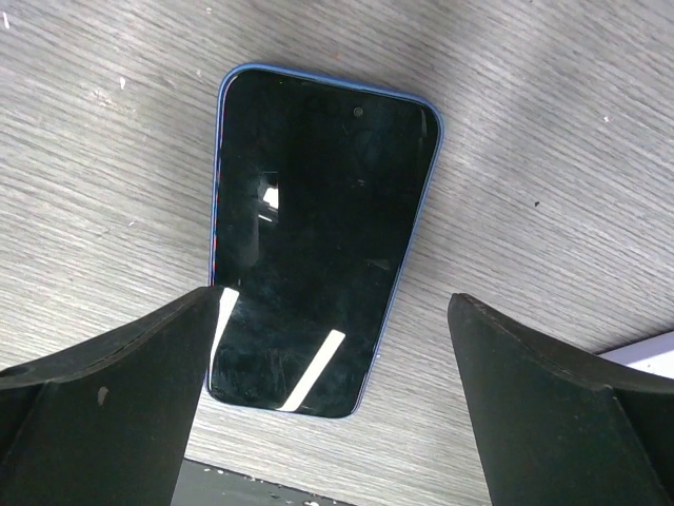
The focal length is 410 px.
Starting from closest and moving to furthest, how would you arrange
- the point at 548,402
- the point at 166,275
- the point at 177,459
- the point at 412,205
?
the point at 548,402 < the point at 177,459 < the point at 412,205 < the point at 166,275

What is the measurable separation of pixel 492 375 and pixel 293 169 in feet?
0.283

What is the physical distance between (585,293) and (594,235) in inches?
1.07

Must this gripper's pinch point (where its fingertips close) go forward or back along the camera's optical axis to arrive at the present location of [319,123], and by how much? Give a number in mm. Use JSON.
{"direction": "back", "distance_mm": 20}

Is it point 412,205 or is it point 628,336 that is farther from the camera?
point 628,336

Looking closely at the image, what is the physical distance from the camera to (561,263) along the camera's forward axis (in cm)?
16.4

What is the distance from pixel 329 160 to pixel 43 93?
9.4 centimetres

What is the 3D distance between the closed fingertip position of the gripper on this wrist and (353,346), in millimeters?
34

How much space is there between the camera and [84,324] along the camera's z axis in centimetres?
17.4

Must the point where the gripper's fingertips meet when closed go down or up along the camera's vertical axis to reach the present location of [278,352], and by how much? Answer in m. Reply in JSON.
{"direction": "down", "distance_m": 0.024}

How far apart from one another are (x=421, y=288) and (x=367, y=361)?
40mm

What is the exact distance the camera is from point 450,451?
218 millimetres

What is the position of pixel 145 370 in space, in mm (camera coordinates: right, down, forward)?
(-45, 27, 95)

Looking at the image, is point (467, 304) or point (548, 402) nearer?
point (548, 402)

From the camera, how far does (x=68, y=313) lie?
0.172 meters

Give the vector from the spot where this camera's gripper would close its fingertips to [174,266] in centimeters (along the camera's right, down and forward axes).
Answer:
(-6.2, -1.3, 1.2)

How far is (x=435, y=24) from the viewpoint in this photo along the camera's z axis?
124mm

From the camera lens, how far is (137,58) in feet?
0.415

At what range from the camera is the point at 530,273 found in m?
0.166

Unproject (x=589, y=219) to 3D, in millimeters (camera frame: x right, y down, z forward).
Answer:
(95, -12, 155)

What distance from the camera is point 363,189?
0.458 feet

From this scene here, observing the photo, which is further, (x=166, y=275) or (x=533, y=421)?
(x=166, y=275)

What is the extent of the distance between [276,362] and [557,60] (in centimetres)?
15.2

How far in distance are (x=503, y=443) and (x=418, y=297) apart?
0.250 feet

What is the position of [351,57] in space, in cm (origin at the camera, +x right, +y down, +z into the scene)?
(0.4, -6.1, 12.8)

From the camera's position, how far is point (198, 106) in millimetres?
134

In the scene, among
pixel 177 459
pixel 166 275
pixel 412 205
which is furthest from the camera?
pixel 166 275
